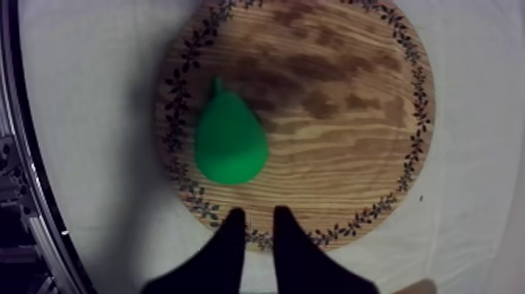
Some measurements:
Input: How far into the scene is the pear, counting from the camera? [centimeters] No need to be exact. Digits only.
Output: 24
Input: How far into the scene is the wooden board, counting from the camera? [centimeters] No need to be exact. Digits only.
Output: 30
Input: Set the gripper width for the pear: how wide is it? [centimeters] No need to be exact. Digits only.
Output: 6
